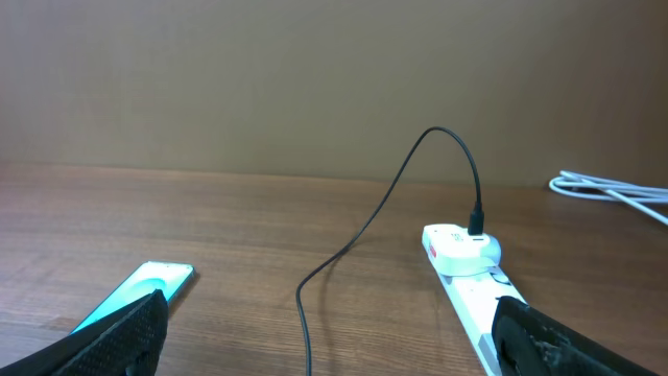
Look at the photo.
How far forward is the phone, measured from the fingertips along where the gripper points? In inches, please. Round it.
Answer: 9 in or so.
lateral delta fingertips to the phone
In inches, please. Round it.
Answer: 7 in to the left, approximately.
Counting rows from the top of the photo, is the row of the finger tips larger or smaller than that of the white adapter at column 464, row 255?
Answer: The row number is larger for the finger tips.
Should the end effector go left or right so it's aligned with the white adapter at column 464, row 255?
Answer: Pretty sure it's right.
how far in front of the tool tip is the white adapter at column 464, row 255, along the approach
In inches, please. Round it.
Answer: The white adapter at column 464, row 255 is 8 in ahead.
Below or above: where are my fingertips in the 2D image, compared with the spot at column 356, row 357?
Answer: The fingertips appear above the spot at column 356, row 357 in the 2D image.
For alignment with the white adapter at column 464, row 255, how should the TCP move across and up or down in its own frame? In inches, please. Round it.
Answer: The gripper should go 5 in to the right and 5 in down.
